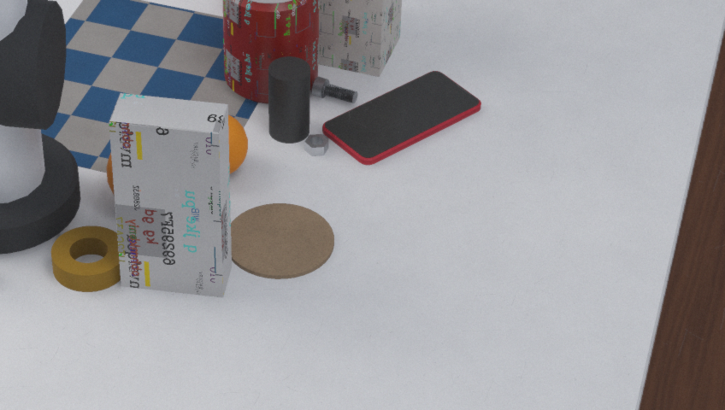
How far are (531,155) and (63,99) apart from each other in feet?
1.444

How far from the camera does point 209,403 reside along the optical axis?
149.5 cm

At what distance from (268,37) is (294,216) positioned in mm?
180

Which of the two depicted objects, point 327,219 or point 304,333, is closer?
point 304,333

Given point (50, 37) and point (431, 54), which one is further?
point (431, 54)

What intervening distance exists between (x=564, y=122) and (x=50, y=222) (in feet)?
1.612

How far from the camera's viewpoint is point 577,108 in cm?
179.8

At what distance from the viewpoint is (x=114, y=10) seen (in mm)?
1900

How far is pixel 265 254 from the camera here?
1624 millimetres

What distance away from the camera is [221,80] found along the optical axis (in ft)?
5.959

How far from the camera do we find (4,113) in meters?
1.538

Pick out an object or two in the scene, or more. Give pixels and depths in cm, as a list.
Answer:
- box (172, 194): 152.0 cm
- phone (401, 117): 176.7 cm

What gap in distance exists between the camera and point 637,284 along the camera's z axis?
1614 mm

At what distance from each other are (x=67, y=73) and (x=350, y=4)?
27.9 centimetres

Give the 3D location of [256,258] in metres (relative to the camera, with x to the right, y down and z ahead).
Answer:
(-0.090, 0.045, 1.620)

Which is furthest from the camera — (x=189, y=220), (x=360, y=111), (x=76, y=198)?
(x=360, y=111)

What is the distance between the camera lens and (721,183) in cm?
272.6

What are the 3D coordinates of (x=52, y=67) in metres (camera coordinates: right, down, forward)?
(-0.255, -0.114, 1.570)
